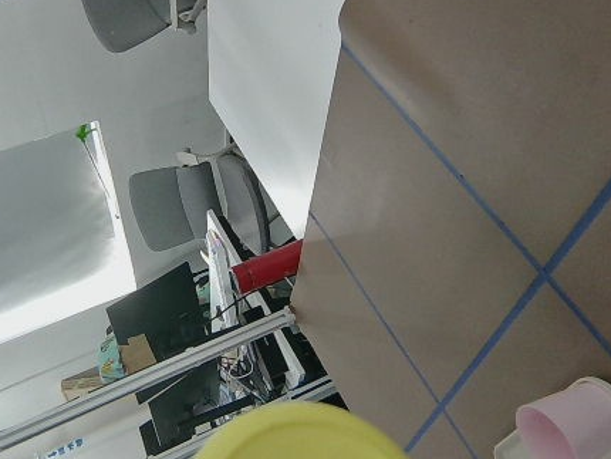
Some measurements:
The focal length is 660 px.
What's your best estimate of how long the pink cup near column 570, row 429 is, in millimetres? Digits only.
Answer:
99
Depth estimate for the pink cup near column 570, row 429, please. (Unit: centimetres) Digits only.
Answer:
60.0
